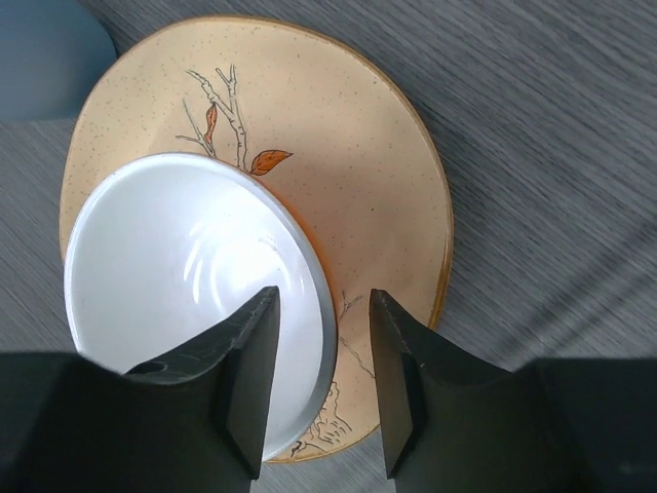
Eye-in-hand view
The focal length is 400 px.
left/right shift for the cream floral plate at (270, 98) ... Left by 2cm.
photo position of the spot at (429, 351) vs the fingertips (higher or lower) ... Lower.
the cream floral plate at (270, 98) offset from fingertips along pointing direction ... 8cm.
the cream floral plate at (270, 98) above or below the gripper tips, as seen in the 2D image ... Above.
